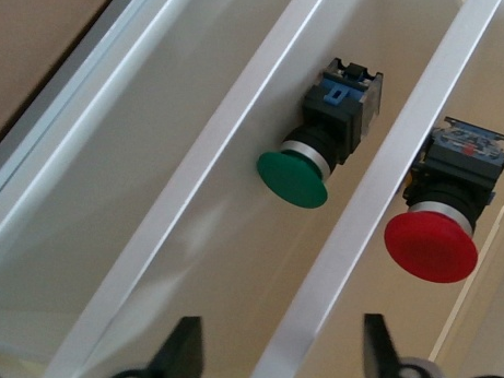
(1) With the camera held level facing north, which way from centre lies the red-capped button at pixel x=430, y=248, east or west?
Solution: East.
(2) If a pointer landed on the white drawer lip when it was meant for the red-capped button at pixel x=430, y=248, which direction would correct it, right or left?
Solution: Right.
